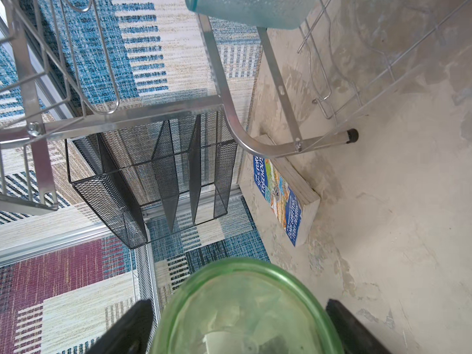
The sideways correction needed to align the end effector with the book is 95 mm to the right.
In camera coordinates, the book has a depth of 399 mm.
